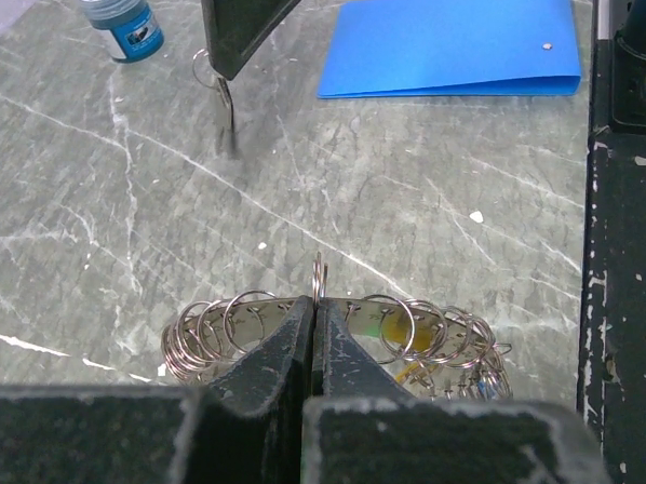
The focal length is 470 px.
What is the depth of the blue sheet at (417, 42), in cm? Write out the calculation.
Physical size ≈ 22.8 cm
Endpoints: (331, 44), (576, 40)
Apparent size = √((576 − 331)² + (44 − 40)²) = 245 px
Depth = focal length × physical size / apparent size = 470 × 22.8 / 245 = 43.7 cm
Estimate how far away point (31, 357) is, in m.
0.333
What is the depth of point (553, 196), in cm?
33.9
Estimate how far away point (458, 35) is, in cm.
43.5
